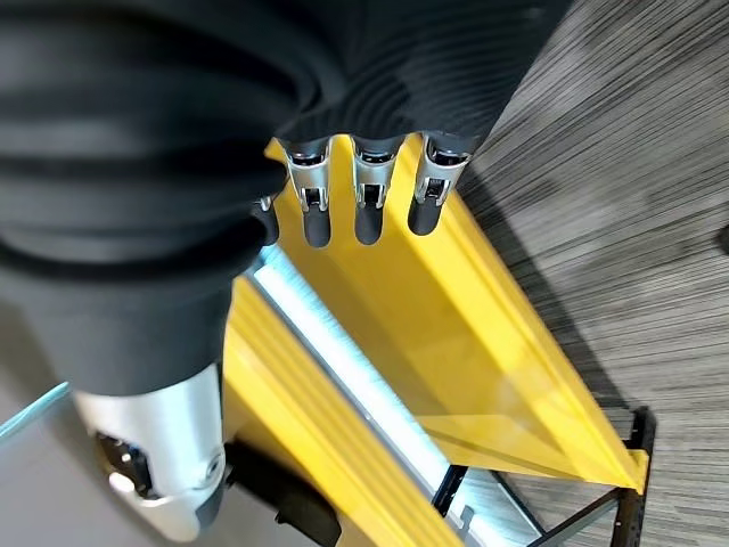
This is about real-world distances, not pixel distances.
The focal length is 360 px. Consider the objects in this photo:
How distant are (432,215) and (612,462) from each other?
719 mm

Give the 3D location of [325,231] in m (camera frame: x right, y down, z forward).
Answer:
(-0.012, -0.032, 0.187)

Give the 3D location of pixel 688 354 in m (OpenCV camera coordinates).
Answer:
(0.623, 0.113, 0.657)

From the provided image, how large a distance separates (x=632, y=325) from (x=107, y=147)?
85.7 cm

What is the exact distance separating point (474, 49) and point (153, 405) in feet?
0.285

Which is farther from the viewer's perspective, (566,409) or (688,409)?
(688,409)

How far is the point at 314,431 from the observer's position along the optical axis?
0.321 m

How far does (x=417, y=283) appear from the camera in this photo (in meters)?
0.632

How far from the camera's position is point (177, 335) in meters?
0.060

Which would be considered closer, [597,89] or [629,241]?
[597,89]

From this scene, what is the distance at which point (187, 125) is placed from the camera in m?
0.046

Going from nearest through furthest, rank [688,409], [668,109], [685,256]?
[668,109] < [685,256] < [688,409]

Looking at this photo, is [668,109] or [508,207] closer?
[668,109]

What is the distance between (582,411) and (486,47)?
0.700 m

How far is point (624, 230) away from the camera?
59.6 centimetres

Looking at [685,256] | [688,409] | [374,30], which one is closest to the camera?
[374,30]

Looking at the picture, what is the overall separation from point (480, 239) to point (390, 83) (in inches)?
20.67

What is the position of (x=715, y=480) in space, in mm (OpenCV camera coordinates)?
(801, 407, 770)

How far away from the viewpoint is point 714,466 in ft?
2.471

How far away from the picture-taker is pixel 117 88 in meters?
0.040

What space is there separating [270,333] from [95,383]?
0.267 metres

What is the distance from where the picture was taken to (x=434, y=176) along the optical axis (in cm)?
13.7

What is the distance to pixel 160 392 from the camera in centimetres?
6.4
